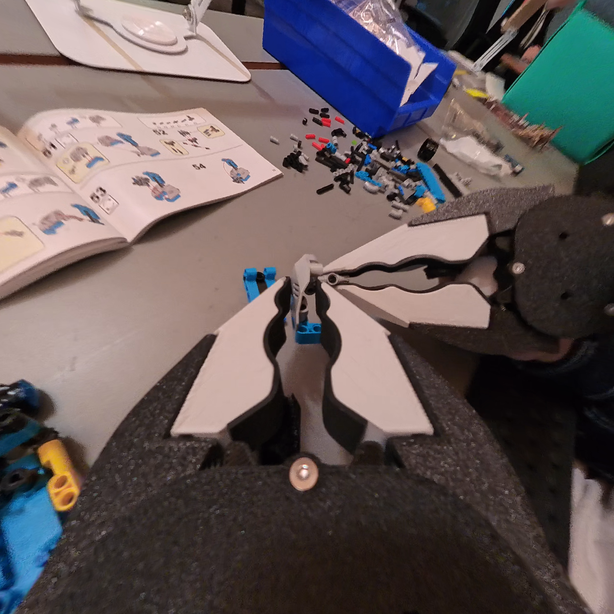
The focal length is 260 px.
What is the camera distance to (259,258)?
22.7cm

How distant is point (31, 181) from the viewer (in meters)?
0.169

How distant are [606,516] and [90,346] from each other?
43.6 centimetres

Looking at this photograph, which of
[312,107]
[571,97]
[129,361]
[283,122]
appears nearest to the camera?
[129,361]

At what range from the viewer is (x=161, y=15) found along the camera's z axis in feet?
1.213

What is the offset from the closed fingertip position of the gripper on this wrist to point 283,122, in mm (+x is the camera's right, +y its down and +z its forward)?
(-33, -240, 203)

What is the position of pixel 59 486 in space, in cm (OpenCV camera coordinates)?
(-10.5, 7.6, 10.9)

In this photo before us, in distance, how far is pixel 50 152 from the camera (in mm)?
195

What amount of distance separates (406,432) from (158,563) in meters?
0.054

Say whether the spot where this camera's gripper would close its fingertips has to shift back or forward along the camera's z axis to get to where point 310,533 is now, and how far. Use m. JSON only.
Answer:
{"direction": "back", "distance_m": 0.109}

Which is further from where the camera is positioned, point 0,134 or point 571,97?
point 571,97

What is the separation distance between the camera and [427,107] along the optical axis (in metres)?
0.456

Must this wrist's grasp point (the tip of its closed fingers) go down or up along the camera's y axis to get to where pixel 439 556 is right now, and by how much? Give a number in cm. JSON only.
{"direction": "down", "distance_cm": 5.5}

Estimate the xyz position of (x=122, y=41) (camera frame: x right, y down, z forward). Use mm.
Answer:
(-221, -319, 309)

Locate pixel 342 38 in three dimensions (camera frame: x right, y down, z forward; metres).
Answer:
(0.050, -0.384, 0.368)

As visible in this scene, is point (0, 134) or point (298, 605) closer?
point (298, 605)

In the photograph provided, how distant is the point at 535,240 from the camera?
0.435 feet

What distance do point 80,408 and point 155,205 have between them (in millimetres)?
146

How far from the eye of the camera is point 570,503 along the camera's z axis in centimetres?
18.9

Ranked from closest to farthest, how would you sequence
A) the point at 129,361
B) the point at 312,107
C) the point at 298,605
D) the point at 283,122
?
1. the point at 298,605
2. the point at 129,361
3. the point at 283,122
4. the point at 312,107

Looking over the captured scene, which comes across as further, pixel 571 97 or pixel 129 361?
pixel 571 97

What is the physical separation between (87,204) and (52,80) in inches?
6.85

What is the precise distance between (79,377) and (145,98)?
302 mm

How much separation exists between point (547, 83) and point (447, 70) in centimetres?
81.6

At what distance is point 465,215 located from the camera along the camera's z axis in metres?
0.145

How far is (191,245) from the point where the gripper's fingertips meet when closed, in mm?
115

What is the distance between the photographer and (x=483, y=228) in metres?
0.142
